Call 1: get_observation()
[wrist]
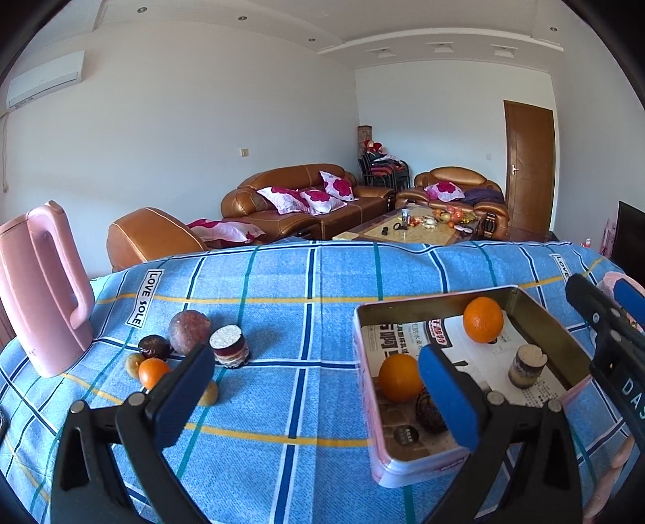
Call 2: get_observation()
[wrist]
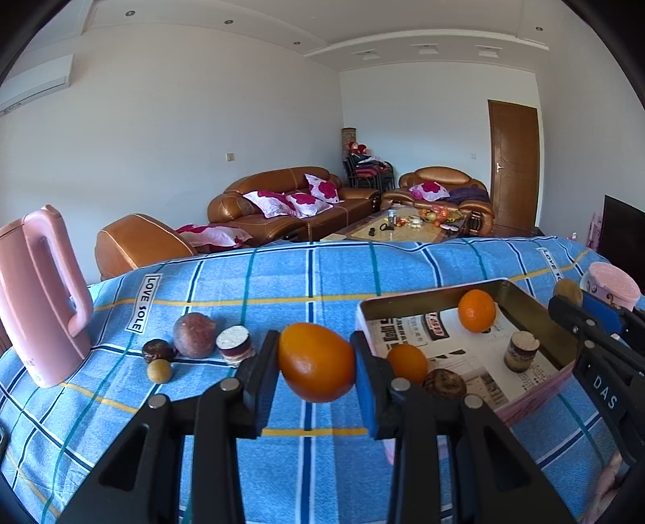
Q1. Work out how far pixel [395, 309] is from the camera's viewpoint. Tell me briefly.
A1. Along the camera's viewing axis, pixel [395, 309] is 245 millimeters out.

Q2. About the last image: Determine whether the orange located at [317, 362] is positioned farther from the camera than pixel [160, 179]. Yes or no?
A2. No.

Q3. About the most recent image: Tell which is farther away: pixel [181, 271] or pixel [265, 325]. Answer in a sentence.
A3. Of pixel [181, 271] and pixel [265, 325], the more remote from the camera is pixel [181, 271].

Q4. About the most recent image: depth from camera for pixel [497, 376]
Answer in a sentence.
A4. From where the picture was taken, pixel [497, 376] is about 169 millimeters away.

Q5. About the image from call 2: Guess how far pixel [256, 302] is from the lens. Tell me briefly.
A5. The camera's distance to pixel [256, 302] comes out to 286 millimeters.

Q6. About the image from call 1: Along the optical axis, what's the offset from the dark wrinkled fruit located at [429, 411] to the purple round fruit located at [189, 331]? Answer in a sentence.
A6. Relative to the camera, the purple round fruit located at [189, 331] is deeper than the dark wrinkled fruit located at [429, 411] by 78 millimeters.

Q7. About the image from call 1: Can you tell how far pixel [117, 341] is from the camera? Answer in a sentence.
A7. Judging by eye, pixel [117, 341] is 240 millimeters from the camera.

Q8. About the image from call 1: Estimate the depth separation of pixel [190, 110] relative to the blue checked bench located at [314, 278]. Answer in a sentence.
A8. The offset in depth of pixel [190, 110] relative to the blue checked bench located at [314, 278] is 1478 millimeters.

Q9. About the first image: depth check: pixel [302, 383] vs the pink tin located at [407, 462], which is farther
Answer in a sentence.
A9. Looking at pixel [302, 383] and the pink tin located at [407, 462], the one further back is pixel [302, 383].

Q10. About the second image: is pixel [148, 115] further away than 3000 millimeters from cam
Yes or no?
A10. No.

